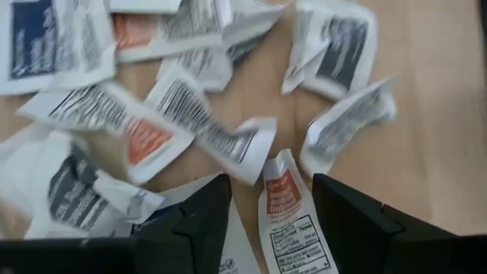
How far left or right of the fingertips is the white packet at (283,248), in millimeters? No need to be exact.
Answer: right by 6 millimeters
